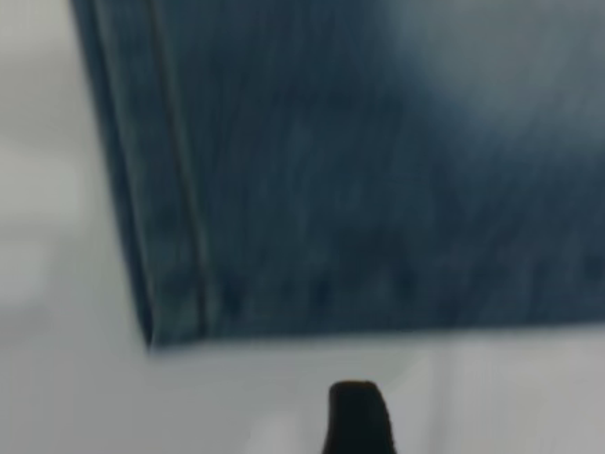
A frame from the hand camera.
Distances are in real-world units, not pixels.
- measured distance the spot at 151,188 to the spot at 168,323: 0.039 m
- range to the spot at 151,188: 0.237 m
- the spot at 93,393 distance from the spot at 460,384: 0.112 m
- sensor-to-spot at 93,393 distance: 0.244 m
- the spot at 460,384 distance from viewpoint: 0.267 m
